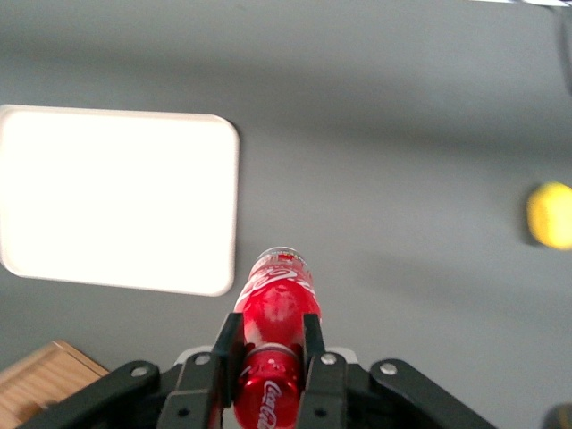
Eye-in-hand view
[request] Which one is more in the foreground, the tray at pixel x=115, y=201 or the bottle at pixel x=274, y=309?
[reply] The bottle
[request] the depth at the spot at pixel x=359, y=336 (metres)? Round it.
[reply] 0.51 metres
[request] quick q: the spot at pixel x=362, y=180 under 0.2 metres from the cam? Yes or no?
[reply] No
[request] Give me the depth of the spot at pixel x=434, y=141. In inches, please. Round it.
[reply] 19 inches
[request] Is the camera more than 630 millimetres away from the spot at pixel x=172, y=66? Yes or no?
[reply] No
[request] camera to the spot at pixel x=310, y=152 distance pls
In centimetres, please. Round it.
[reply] 49 centimetres
